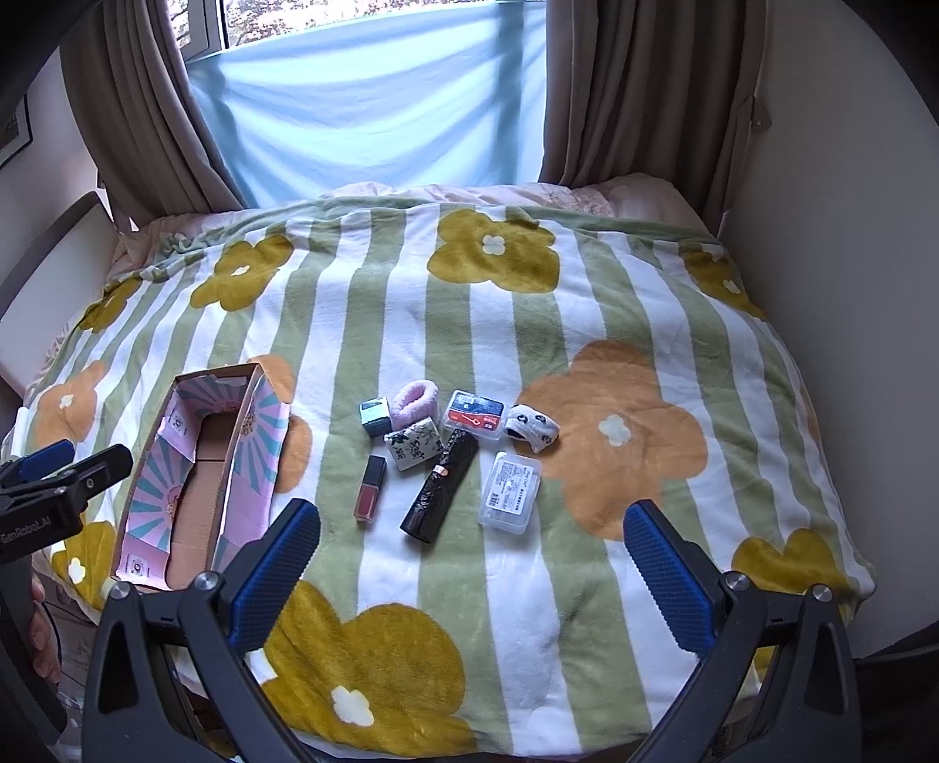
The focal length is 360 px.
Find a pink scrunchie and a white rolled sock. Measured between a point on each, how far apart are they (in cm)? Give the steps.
Pink scrunchie: at (415, 402), depth ≈ 44.1 cm
White rolled sock: at (533, 427), depth ≈ 44.5 cm
Offset across the image ≈ 14.9 cm
Depth offset = 44.5 - 44.1 = 0.4 cm
Distance = √(offset across the image² + depth offset²) = √(14.9² + 0.4²) = 14.9 cm
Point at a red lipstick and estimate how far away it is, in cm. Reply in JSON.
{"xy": [368, 489], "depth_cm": 41.0}
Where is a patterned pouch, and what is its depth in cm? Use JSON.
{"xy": [414, 451], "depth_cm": 43.2}
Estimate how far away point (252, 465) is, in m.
0.371
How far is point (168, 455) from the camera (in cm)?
36.8
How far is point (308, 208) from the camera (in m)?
0.726
